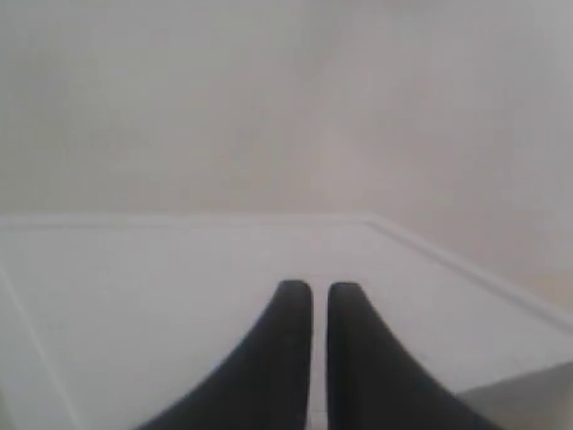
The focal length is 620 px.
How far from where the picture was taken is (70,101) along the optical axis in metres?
0.628

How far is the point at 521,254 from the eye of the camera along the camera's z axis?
3.765ft

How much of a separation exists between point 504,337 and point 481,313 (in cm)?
3.2

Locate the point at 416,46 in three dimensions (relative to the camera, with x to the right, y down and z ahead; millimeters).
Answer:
(180, -233, 840)

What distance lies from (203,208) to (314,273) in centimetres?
32.4

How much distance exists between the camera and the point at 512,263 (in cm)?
114.0

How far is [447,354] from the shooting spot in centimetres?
35.1

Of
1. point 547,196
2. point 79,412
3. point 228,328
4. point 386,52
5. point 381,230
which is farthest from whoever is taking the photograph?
point 547,196

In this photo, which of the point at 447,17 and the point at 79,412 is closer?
the point at 79,412

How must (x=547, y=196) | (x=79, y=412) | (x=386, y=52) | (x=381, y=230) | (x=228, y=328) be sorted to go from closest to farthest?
1. (x=79, y=412)
2. (x=228, y=328)
3. (x=381, y=230)
4. (x=386, y=52)
5. (x=547, y=196)

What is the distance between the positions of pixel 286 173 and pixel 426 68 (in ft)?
0.867

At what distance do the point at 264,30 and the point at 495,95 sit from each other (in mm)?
431

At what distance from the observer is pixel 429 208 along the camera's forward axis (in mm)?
954

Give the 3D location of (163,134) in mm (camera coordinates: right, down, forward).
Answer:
(-133, -88, 687)

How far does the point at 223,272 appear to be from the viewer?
1.331 ft

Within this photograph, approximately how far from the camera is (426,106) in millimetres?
886

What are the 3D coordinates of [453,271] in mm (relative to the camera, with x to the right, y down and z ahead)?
(136, 46, 502)

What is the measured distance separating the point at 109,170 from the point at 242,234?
241 millimetres

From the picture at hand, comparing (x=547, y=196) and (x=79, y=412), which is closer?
(x=79, y=412)

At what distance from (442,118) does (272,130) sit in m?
0.295

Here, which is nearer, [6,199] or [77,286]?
[77,286]

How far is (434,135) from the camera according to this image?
912mm

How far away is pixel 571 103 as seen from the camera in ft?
3.522
